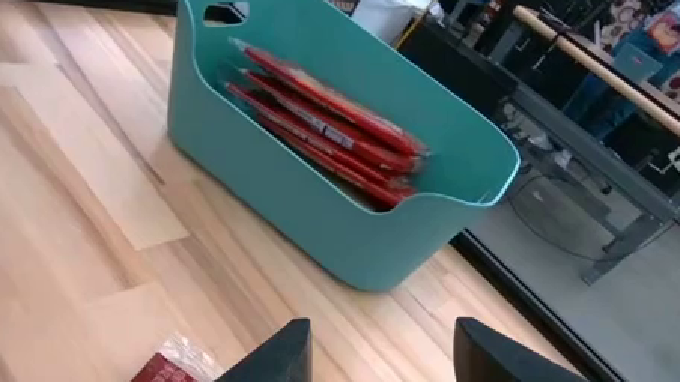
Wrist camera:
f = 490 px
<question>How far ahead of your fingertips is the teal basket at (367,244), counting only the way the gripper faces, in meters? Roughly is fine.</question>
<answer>0.23 m</answer>
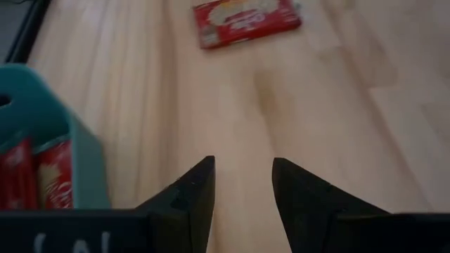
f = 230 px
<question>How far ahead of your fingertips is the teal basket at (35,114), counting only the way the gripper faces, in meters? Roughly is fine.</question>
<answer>0.15 m</answer>
